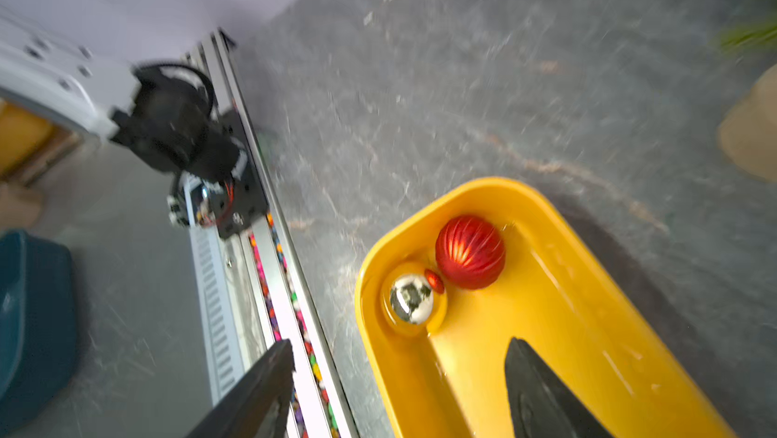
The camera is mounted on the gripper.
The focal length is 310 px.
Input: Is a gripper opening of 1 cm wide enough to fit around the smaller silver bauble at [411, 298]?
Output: No
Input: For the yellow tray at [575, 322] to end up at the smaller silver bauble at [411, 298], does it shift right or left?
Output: Left
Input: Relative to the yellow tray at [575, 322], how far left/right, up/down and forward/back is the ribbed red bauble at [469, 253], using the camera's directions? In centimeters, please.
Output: Left 8.4 cm; up 5.2 cm; back 0.4 cm
